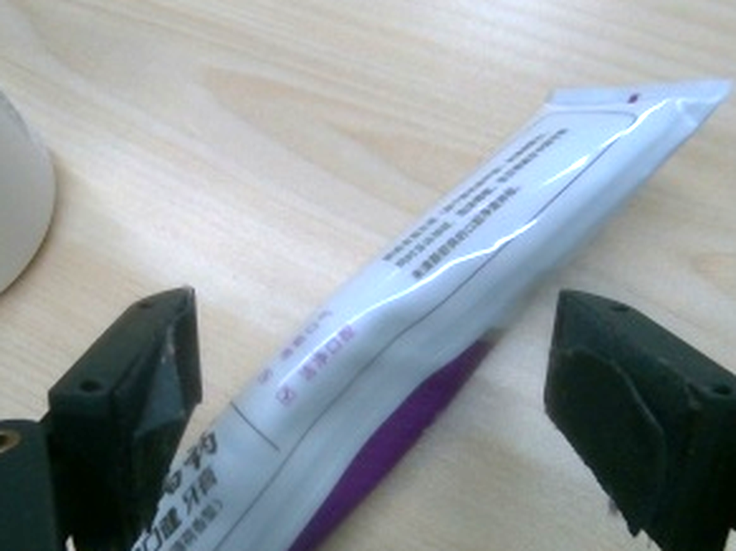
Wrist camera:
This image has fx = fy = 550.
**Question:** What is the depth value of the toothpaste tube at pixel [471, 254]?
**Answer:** around 0.111 meters

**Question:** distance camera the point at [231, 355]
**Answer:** around 0.135 meters

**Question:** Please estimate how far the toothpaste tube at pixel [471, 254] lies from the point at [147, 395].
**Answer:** around 0.067 meters

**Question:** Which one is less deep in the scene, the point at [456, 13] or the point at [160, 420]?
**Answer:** the point at [160, 420]

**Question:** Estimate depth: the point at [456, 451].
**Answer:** around 0.127 meters

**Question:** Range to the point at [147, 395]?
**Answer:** around 0.072 meters

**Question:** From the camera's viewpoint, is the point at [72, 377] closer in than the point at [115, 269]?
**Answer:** yes

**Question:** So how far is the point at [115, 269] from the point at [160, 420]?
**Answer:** around 0.079 meters

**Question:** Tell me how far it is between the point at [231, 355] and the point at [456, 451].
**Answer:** around 0.058 meters

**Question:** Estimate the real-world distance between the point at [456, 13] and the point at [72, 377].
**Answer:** around 0.152 meters

